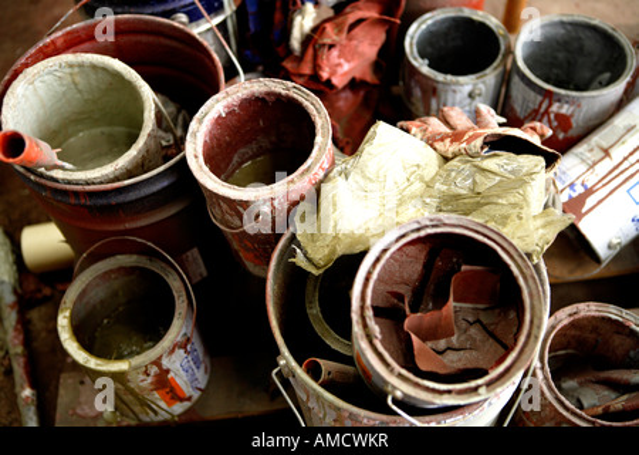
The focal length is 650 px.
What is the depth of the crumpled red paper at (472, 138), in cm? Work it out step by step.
Endpoints: (399, 128), (553, 150)
True size: about 13.6 cm
Apparent size = sqrt((553 - 399)^2 + (150 - 128)^2) = 156 px
Distance from the camera = focal length * true size / apparent size = 650 * 13.6 / 156 = 56.7 cm
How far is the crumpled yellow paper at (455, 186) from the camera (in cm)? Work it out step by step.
Endpoints: (295, 233), (571, 215)
True size: about 23.3 cm
Apparent size = sqrt((571 - 295)^2 + (233 - 215)^2) = 277 px
Distance from the camera = focal length * true size / apparent size = 650 * 23.3 / 277 = 54.7 cm
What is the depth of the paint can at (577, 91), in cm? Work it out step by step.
Endpoints: (602, 21), (544, 143)
True size: about 15.5 cm
Apparent size = sqrt((602 - 544)^2 + (143 - 21)^2) = 135 px
Distance from the camera = focal length * true size / apparent size = 650 * 15.5 / 135 = 74.6 cm
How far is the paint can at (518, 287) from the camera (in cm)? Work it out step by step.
Endpoints: (350, 310), (548, 310)
True size: about 14.6 cm
Apparent size = 548 - 350 = 198 px
Distance from the camera = focal length * true size / apparent size = 650 * 14.6 / 198 = 47.9 cm
